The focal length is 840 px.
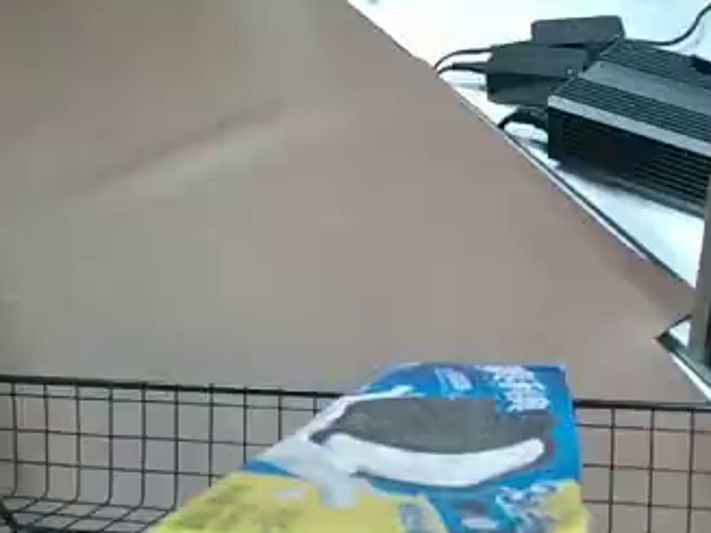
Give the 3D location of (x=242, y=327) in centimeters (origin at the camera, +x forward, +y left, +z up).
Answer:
(58.0, 7.4, -4.1)

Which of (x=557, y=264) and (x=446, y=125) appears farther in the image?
(x=446, y=125)

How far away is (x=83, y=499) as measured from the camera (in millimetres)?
489

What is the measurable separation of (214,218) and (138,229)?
0.059 metres

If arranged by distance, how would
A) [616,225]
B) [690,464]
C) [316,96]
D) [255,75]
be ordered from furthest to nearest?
[255,75] > [316,96] > [616,225] > [690,464]

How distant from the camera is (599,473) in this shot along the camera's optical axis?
435mm

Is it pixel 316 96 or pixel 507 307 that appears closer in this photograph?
pixel 507 307

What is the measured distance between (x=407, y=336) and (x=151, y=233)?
0.795 feet

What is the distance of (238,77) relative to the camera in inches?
33.58

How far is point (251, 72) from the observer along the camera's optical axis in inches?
33.59

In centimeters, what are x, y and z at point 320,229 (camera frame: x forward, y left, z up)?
(64.5, 2.5, 2.7)

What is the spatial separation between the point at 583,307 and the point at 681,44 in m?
0.368

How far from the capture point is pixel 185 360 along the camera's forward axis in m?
0.565

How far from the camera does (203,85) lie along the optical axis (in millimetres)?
848

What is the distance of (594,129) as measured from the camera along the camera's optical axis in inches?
24.11

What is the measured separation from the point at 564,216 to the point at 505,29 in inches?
12.32

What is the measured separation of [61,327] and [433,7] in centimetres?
51.9

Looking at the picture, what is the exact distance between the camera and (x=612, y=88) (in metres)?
0.626

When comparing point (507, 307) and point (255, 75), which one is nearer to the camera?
point (507, 307)

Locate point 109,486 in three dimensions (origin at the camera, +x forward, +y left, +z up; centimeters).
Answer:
(48.7, 13.6, -12.4)

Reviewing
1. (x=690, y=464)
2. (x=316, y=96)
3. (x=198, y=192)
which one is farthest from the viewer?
(x=316, y=96)

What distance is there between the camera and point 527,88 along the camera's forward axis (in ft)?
2.414

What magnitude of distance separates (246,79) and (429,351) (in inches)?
16.56
